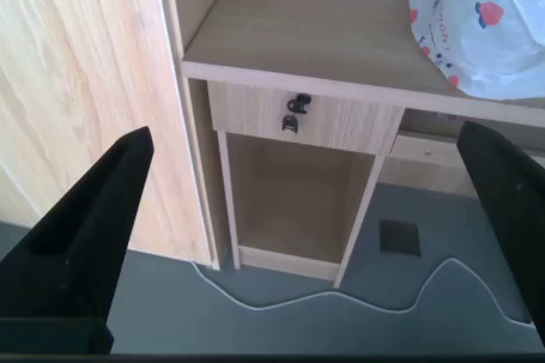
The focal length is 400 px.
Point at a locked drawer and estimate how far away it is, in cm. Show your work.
Location: (260, 112)
Edge pixels: (211, 106), (395, 131)
Apparent size = sqrt((395 - 211)^2 + (131 - 106)^2) = 186 px
Actual size: about 27.2 cm
Depth = focal length * actual size / apparent size = 400 * 27.2 / 186 = 58.5 cm
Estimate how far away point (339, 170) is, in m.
1.08
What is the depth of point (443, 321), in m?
0.97
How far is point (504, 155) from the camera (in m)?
0.11
